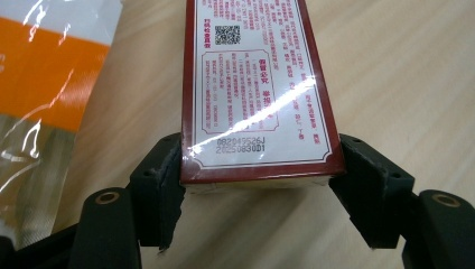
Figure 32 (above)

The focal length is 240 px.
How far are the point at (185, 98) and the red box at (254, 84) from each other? It's about 2.6 cm.
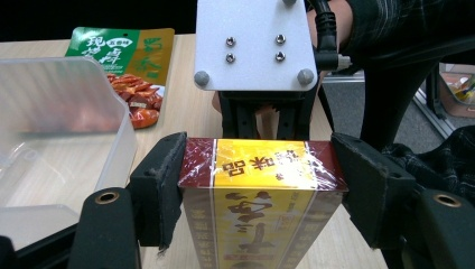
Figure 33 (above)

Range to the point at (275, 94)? Approximately 13.7 cm.
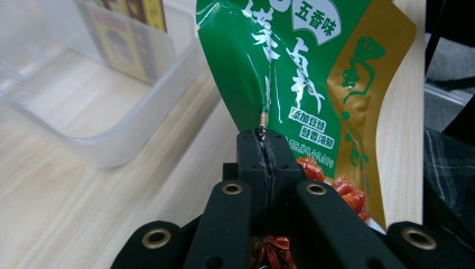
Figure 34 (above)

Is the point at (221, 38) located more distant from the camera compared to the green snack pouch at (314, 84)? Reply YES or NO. NO
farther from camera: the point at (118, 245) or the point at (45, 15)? I think the point at (45, 15).
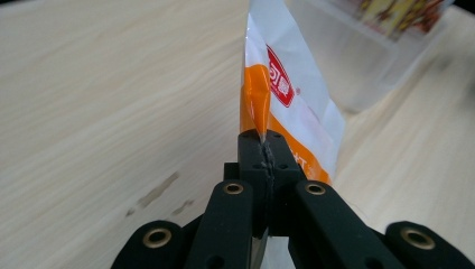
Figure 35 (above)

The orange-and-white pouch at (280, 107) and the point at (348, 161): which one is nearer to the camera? The orange-and-white pouch at (280, 107) is in front.
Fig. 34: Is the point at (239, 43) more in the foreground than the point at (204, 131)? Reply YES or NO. YES
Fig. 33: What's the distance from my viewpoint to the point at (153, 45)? The point at (153, 45) sits about 39.7 cm away.
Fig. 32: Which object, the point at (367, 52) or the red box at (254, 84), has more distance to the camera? I think the point at (367, 52).
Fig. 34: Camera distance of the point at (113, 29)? Its depth is about 17.4 cm.
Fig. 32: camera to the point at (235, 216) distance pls Approximately 11.7 cm.
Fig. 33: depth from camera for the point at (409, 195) Its depth is about 6.6 cm.
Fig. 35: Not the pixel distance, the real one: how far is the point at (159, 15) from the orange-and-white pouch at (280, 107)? That's roughly 27.8 cm.
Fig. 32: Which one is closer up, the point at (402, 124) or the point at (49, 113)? Pretty sure it's the point at (49, 113).
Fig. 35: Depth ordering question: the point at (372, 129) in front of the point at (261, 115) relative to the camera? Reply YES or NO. NO
